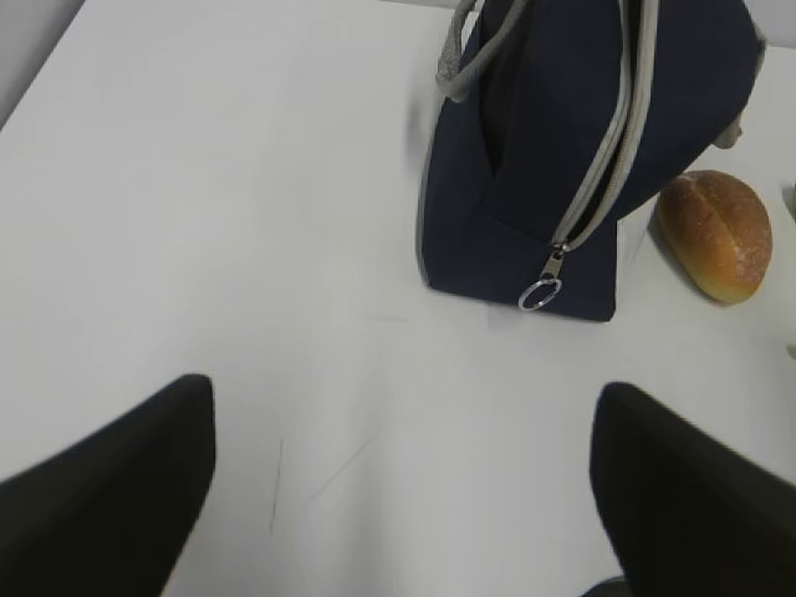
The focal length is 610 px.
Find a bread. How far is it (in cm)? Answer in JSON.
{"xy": [717, 233], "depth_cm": 44.0}
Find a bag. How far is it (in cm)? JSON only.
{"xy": [583, 136], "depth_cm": 30.0}
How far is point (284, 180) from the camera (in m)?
0.486
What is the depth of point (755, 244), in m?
0.434
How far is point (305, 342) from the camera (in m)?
0.396
